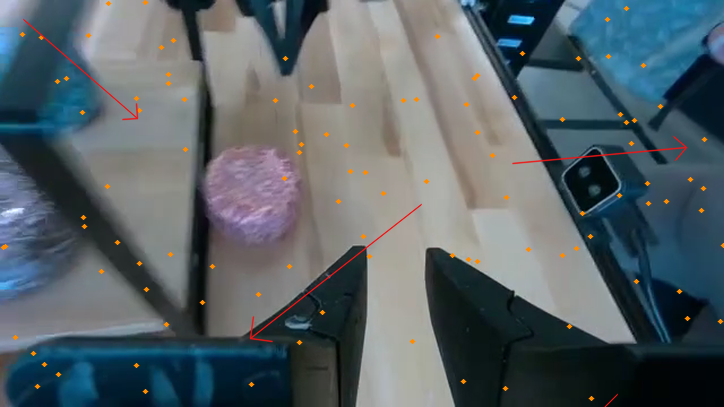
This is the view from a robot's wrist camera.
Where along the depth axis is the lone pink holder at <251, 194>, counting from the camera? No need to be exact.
23 cm.

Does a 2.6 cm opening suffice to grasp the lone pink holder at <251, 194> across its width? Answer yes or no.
No.

